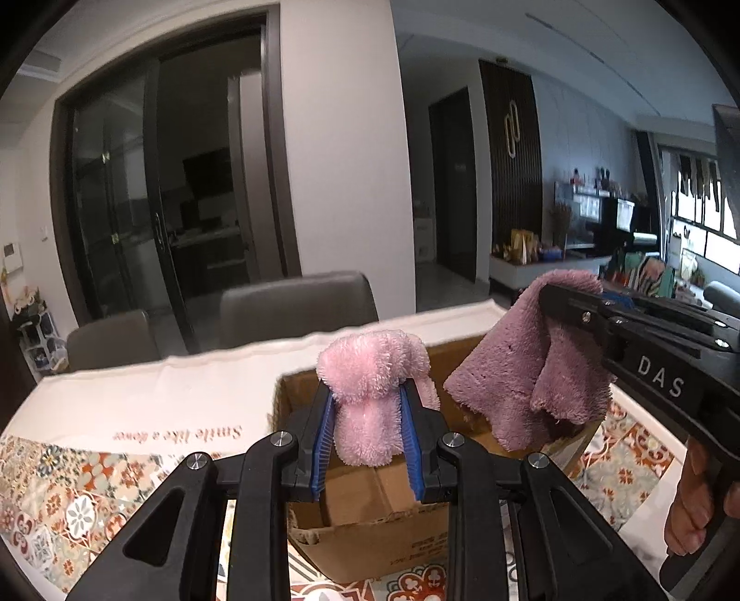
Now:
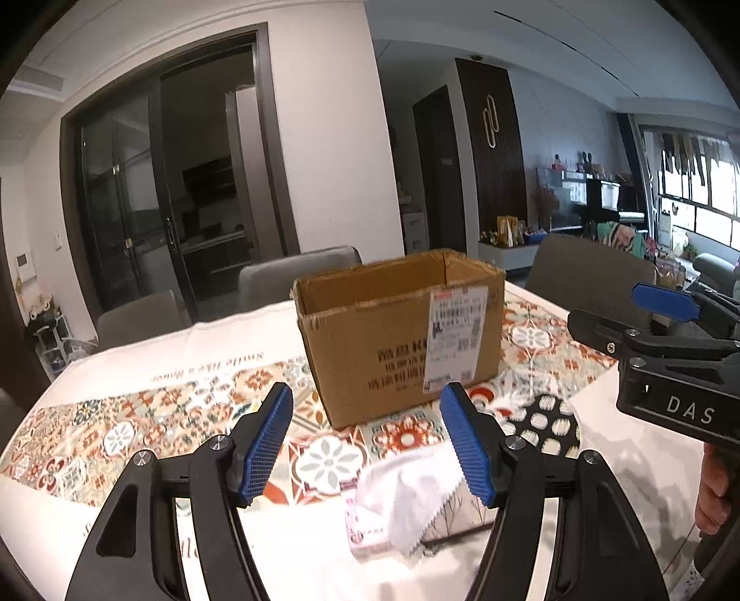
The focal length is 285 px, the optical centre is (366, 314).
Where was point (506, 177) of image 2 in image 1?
[524, 189]
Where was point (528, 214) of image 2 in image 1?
[543, 229]
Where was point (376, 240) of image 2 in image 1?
[384, 249]
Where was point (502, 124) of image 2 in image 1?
[523, 133]
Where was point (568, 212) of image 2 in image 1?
[579, 227]
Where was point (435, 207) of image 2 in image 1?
[446, 214]
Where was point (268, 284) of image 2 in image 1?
[255, 315]
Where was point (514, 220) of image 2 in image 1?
[530, 236]
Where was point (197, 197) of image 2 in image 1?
[196, 188]
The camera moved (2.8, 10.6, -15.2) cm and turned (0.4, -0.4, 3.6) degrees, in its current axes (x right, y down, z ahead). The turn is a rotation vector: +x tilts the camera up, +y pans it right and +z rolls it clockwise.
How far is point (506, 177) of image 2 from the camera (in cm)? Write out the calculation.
Match in image 1: (524, 189)
Lens distortion: too large to triangulate
Depth ≈ 236.0 cm
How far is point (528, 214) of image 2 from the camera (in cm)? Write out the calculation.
Match in image 1: (543, 229)
Lens distortion: too large to triangulate
Depth ≈ 257.5 cm
